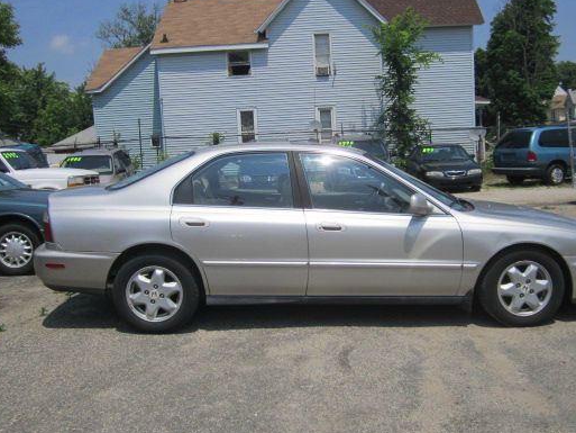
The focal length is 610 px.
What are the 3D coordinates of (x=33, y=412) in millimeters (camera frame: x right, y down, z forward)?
(-1528, 1172, 3764)

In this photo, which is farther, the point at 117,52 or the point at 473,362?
the point at 117,52

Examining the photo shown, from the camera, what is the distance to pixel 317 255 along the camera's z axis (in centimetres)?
487

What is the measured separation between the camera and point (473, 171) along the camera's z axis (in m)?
17.6

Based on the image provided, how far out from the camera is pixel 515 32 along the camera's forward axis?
1946 inches

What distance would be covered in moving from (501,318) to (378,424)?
1.93 metres

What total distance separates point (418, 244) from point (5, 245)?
5.11m

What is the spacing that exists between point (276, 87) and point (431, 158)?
961 cm

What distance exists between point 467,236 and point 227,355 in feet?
6.84

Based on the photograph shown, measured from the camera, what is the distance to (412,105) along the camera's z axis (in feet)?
84.7

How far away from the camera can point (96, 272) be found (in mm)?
4995

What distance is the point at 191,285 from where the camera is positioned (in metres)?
4.91

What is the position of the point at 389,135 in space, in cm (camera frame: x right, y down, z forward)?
(412, -330, 2487)

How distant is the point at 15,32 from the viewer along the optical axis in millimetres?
29014

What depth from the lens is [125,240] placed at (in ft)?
16.2

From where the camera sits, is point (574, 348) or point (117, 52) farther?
point (117, 52)

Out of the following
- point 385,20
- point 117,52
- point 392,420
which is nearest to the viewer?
point 392,420

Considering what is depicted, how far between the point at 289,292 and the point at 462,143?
22150 mm

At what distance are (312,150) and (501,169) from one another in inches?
583

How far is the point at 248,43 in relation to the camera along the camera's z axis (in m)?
25.6

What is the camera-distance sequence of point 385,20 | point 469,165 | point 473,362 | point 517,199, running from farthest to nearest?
point 385,20 > point 469,165 > point 517,199 > point 473,362

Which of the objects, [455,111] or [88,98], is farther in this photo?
[88,98]

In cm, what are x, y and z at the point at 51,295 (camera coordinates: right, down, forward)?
(-245, 81, 645)
